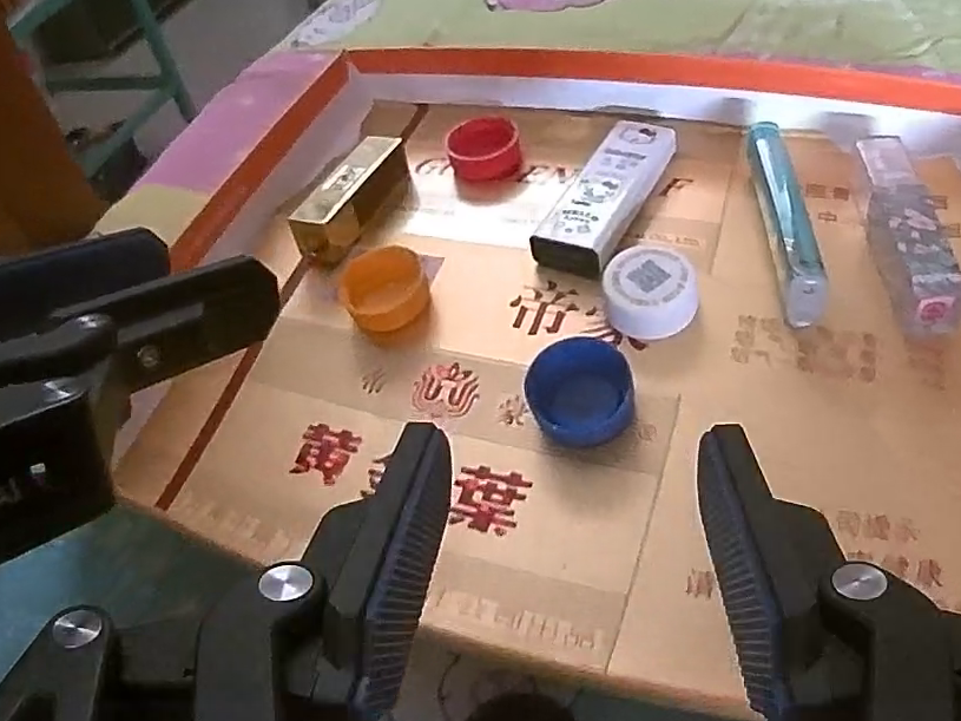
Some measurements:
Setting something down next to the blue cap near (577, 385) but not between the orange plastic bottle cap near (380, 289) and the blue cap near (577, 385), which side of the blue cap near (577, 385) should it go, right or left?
right
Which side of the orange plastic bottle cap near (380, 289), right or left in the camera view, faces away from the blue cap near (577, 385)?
left
